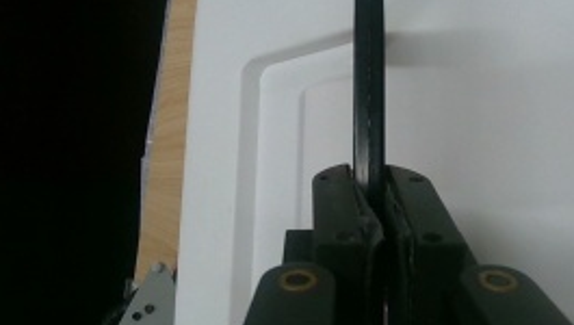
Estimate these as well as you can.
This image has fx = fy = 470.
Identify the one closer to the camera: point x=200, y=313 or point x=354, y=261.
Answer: Point x=354, y=261.
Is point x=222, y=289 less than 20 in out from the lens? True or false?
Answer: True.
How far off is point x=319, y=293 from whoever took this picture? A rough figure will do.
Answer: 3 in.
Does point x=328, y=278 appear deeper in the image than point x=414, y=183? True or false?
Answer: False.
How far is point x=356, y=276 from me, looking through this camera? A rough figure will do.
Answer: 3 in.
